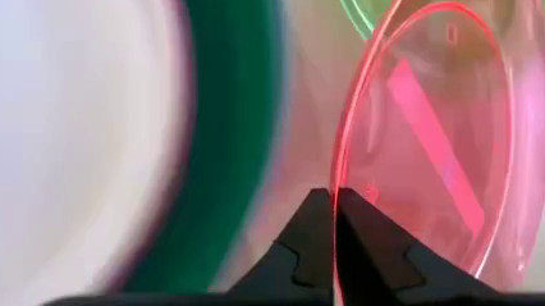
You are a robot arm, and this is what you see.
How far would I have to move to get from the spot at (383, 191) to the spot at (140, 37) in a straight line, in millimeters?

99

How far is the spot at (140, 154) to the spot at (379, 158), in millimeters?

84

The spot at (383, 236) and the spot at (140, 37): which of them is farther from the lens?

spot at (140, 37)

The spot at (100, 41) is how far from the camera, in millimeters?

144

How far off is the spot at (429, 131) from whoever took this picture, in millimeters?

128

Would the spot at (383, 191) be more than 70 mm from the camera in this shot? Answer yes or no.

Yes.

